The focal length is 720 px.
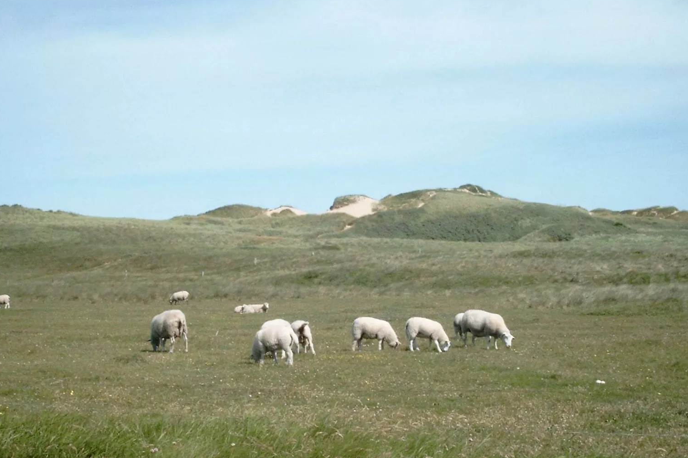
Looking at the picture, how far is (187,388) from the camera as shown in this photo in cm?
1665

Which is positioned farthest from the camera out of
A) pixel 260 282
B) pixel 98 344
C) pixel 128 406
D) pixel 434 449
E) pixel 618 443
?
pixel 260 282

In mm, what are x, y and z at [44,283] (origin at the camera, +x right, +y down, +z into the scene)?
(-26176, 4729, 62856)

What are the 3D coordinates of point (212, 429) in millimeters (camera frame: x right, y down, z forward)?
(-1553, 2361, 8477)

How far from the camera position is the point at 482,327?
24.5m

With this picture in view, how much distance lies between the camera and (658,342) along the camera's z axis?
23944 millimetres

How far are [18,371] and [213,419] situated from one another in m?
12.7

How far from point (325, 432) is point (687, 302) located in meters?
32.1

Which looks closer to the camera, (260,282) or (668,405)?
(668,405)

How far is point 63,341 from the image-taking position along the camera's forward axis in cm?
2695

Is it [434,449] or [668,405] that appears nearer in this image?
[434,449]

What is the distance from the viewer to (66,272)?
76.5 m

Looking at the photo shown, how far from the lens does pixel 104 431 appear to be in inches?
330

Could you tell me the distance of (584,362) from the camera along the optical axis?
20.4 meters

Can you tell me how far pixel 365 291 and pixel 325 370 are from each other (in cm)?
3110

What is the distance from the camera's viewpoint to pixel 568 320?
32.7 m

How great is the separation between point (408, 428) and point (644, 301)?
30.5 metres

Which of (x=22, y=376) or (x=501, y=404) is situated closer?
(x=501, y=404)

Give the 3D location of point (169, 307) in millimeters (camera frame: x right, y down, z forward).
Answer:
(-10732, 4802, 44088)

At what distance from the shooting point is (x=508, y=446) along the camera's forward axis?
982 centimetres

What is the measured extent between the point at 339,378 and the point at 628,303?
24551 mm

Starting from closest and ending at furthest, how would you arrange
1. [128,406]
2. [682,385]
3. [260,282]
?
[128,406] → [682,385] → [260,282]

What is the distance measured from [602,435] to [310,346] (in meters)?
12.4
